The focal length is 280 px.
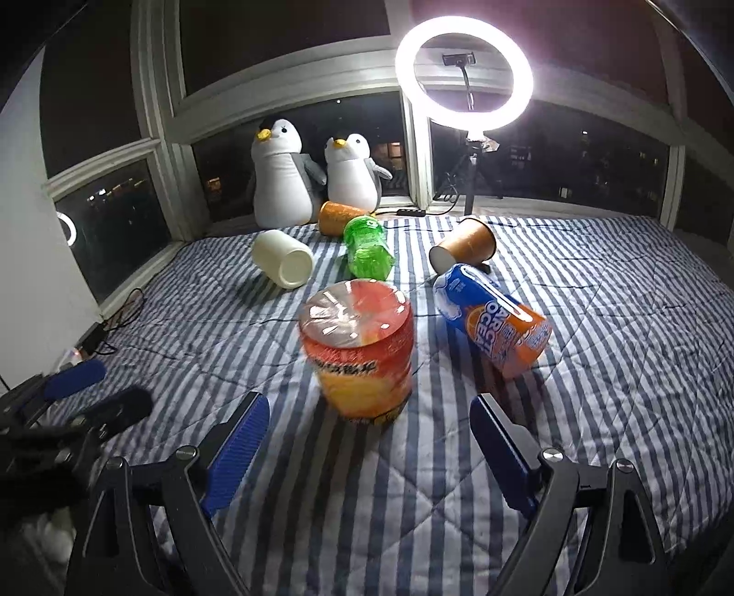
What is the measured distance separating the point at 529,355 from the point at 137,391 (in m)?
0.300

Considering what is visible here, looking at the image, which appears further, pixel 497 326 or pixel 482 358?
pixel 482 358

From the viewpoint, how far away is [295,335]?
0.341 m

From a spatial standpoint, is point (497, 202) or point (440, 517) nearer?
point (440, 517)

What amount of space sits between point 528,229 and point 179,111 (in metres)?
0.991

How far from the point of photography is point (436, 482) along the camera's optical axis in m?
0.186

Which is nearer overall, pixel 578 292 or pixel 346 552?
pixel 346 552

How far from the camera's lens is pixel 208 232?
811 mm

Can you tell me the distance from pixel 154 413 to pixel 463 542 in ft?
1.135

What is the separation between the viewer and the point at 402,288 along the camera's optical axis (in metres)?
0.394

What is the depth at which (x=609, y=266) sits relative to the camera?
1.223 ft

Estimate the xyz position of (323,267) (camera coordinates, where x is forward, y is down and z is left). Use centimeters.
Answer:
(46.7, -8.4, 7.5)

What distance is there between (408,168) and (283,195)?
322 mm

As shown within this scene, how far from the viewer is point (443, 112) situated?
0.456 metres

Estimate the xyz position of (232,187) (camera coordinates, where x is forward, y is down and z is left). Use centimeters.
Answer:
(75.2, -41.2, 42.9)

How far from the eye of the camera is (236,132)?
629 millimetres

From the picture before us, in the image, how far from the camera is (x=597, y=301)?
0.312 m

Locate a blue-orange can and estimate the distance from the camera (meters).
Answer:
(496,323), 0.237 meters
